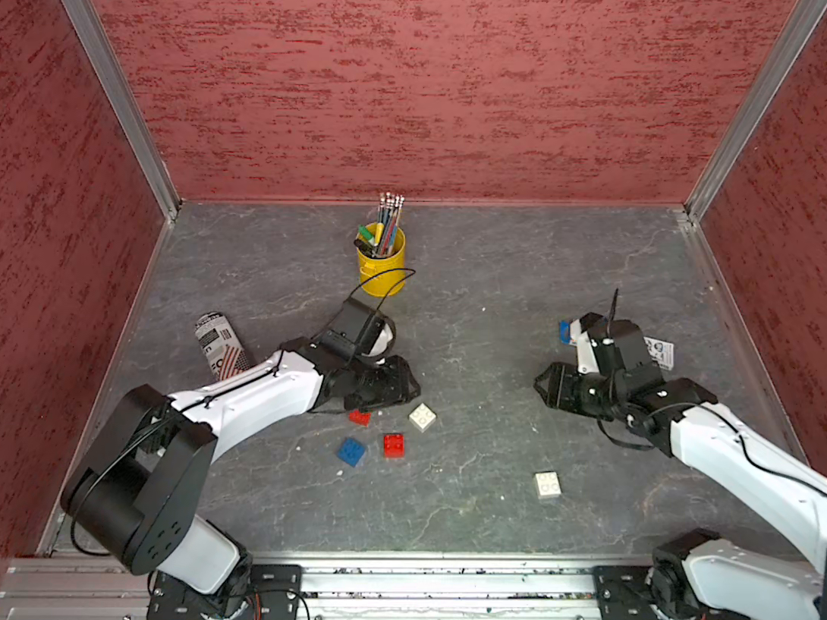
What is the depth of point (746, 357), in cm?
103.5
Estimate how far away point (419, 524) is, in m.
0.817
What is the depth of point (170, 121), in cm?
109.9
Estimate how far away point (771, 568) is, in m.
0.555
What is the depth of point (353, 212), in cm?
123.1
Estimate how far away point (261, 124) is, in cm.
109.9
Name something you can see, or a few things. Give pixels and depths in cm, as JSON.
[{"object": "blue small lego brick", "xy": [350, 451], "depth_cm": 87.3}, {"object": "pens bundle in cup", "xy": [377, 240], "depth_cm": 101.8}, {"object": "yellow pen cup", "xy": [382, 278], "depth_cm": 102.1}, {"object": "small striped can", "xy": [223, 349], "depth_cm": 96.2}]
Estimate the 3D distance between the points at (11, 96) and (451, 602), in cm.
93.5
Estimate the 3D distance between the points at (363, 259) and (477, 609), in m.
0.567
